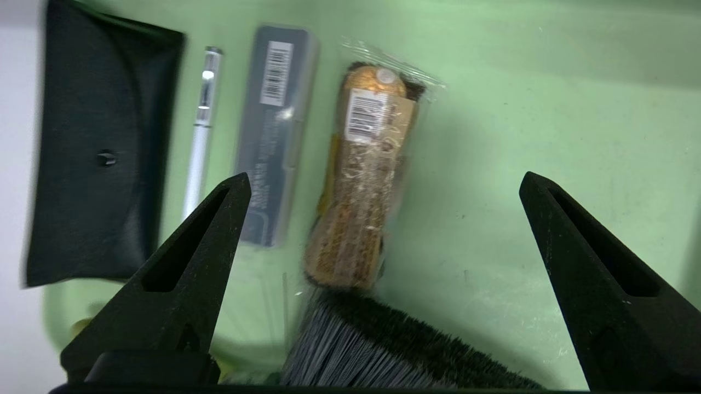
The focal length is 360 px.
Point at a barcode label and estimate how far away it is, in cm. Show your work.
Position in the image: (278, 58)
Edge pixels: (271, 104), (281, 42)
Size in the image = √((281 - 271)² + (104 - 42)²) = 63 px
Actual size ≈ 3.5 cm
Depth = focal length · actual size / size in the image = 360 · 3.5 / 63 = 20.0 cm
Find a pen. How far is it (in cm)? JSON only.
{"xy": [212, 52], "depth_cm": 22.5}
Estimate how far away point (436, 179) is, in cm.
20.3
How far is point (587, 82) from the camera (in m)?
0.185
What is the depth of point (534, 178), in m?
0.119
